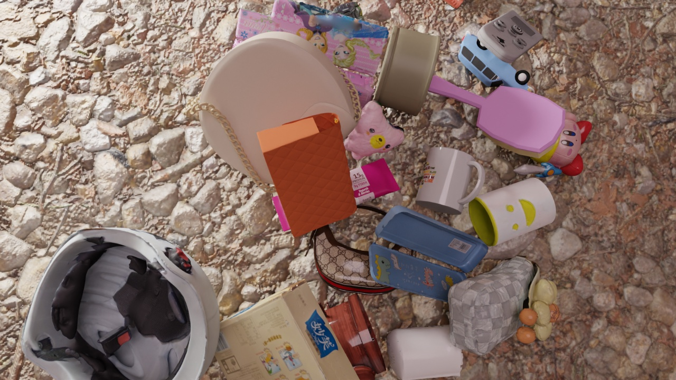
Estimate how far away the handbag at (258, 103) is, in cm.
71.2
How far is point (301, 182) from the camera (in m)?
0.66
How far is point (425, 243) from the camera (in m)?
0.70
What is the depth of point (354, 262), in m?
0.73
